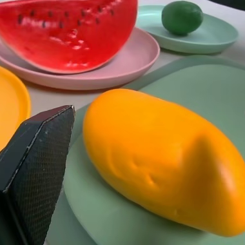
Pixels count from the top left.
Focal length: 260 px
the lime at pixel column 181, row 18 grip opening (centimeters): 6
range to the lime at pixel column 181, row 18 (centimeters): 39
